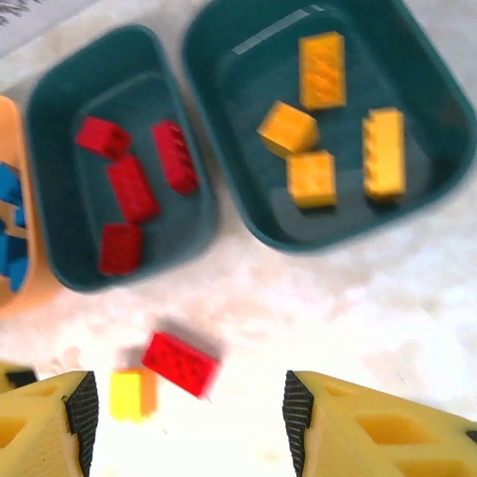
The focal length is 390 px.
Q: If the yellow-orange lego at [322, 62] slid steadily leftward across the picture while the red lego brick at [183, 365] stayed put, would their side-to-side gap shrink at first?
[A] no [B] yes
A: B
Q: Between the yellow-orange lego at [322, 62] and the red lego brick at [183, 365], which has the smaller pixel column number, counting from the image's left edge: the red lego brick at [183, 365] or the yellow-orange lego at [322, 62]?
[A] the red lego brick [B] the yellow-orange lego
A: A
